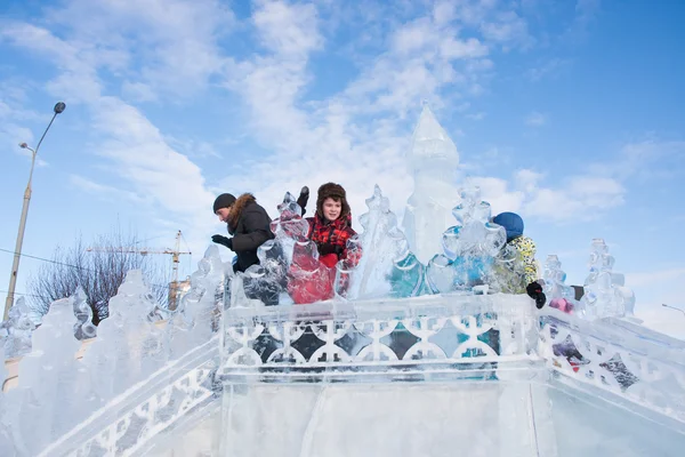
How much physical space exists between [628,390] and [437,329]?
121 centimetres

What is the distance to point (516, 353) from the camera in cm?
323

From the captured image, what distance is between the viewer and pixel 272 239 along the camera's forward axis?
4.41 m

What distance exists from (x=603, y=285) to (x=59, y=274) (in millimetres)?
20919

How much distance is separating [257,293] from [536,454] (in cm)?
225

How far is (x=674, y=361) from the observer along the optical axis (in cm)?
309

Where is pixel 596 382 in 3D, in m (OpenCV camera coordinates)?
(1.59, 0.96, 3.20)

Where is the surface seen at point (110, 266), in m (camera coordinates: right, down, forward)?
(-9.54, 1.57, 20.95)

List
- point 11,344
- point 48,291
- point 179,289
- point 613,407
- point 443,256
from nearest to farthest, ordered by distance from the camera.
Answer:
point 613,407
point 443,256
point 179,289
point 11,344
point 48,291

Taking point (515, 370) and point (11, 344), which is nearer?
point (515, 370)

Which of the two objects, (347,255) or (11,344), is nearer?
(347,255)

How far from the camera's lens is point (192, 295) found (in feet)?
14.7

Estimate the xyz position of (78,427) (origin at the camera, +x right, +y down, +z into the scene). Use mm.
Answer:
(-2017, 1520, 3893)

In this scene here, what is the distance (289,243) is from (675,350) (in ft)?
8.75

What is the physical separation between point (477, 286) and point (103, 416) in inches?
118

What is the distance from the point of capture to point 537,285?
340 cm

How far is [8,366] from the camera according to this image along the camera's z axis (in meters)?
7.51

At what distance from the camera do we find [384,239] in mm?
3852

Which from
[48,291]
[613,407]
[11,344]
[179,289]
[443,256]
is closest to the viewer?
[613,407]

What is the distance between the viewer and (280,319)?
3783mm

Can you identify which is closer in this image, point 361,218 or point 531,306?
point 531,306

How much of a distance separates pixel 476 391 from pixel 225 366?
6.01 feet

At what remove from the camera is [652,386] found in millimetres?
3154
